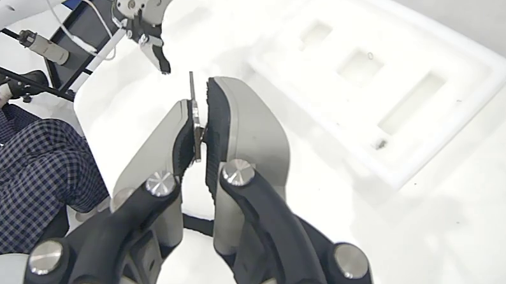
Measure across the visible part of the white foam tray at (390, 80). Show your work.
Physical size ~ 20.6 cm
Edges: (323, 126), (422, 15)
Apparent size = sqrt((422 - 323)**2 + (126 - 15)**2) = 149 px
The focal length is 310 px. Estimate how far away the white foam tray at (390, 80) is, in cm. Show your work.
Distance = focal length * physical size / apparent size = 310 * 20.6 / 149 = 42.9 cm
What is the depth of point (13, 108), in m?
1.361
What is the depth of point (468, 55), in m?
0.361
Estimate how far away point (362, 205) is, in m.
0.403
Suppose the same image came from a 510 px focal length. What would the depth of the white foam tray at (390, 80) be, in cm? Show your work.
Distance = focal length * physical size / apparent size = 510 * 20.6 / 149 = 70.5 cm
